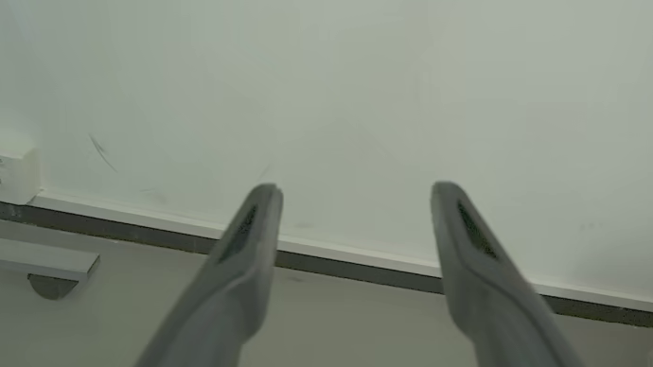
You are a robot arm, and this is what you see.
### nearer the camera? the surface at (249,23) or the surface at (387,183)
the surface at (249,23)

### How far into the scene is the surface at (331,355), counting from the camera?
0.719 meters

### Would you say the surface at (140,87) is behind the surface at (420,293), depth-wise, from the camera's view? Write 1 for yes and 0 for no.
0

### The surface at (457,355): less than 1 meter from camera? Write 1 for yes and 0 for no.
1

